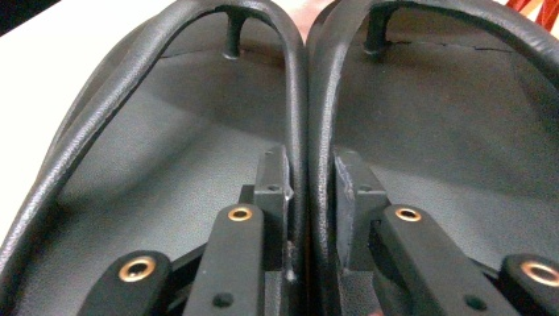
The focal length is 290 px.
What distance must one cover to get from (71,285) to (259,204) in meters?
0.094

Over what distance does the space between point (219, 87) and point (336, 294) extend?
0.151 m

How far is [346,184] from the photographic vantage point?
8.4cm

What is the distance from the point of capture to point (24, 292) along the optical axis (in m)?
0.108

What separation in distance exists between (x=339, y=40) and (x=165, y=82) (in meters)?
0.129

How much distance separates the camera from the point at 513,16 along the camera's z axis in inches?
4.59

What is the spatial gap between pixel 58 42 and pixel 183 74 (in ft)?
0.677

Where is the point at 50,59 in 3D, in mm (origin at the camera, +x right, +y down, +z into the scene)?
(-227, -98, 283)

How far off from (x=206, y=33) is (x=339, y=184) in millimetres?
178

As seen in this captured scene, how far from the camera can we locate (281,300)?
0.083m

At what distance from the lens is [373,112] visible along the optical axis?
0.178 metres

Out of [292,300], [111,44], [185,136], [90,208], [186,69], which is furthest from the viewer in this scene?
[111,44]

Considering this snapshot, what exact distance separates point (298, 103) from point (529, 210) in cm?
12.3

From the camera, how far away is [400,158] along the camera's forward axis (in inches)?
6.35

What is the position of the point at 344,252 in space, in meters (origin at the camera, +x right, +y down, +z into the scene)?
(0.019, 0.028, 0.083)

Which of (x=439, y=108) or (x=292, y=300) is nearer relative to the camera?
(x=292, y=300)

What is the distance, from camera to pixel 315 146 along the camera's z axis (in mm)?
101

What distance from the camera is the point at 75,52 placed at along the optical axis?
28.8cm

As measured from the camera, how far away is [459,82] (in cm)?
19.2

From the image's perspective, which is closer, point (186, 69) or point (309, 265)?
point (309, 265)

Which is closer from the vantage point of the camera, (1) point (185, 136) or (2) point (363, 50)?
(1) point (185, 136)

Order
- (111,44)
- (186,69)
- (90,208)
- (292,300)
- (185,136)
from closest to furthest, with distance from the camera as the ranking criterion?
1. (292,300)
2. (90,208)
3. (185,136)
4. (186,69)
5. (111,44)

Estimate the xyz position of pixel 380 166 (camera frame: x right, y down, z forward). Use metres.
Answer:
(0.056, 0.005, 0.157)
